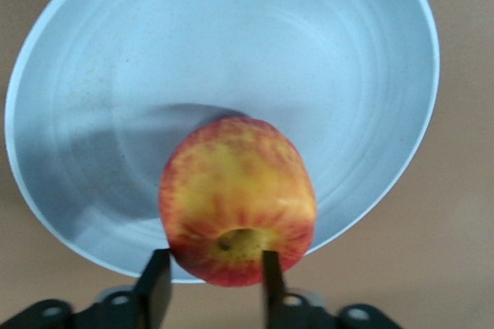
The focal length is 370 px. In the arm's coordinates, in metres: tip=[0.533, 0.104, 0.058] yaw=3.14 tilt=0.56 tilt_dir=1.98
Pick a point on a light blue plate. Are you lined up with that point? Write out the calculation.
Light blue plate: pixel (217, 17)
Going straight down, the gripper lands at: (215, 283)
Offset right in the image ≈ 0.017 m
Offset up in the image ≈ 0.101 m
Image right, in the arm's axes = (cos(yaw), sin(yaw)) = (cos(3.14), sin(3.14)) = (-1.000, 0.002)
Image up, in the arm's axes = (-sin(yaw), cos(yaw)) = (-0.002, -1.000)
Move = offset right × image right + offset up × image up = 0.017 × (-1.000, 0.002) + 0.101 × (-0.002, -1.000) = (-0.017, -0.101) m
Goal = tip + move = (0.533, 0.104) + (-0.017, -0.101) = (0.516, 0.003) m
Length of the move = √((-0.017)² + (-0.101)²) = 0.102 m
Lined up (within 0.02 m)? 0.102 ≥ 0.02, so no
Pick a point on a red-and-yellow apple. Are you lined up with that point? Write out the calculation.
Red-and-yellow apple: pixel (237, 203)
Going straight down, the gripper lands at: (215, 283)
Offset right in the image ≈ 0.011 m
Offset up in the image ≈ 0.044 m
Image right, in the arm's axes = (cos(yaw), sin(yaw)) = (cos(3.14), sin(3.14)) = (-1.000, 0.002)
Image up, in the arm's axes = (-sin(yaw), cos(yaw)) = (-0.002, -1.000)
Move = offset right × image right + offset up × image up = 0.011 × (-1.000, 0.002) + 0.044 × (-0.002, -1.000) = (-0.011, -0.044) m
Goal = tip + move = (0.533, 0.104) + (-0.011, -0.044) = (0.522, 0.060) m
Length of the move = √((-0.011)² + (-0.044)²) = 0.045 m
Lined up (within 0.02 m)? 0.045 ≥ 0.02, so no
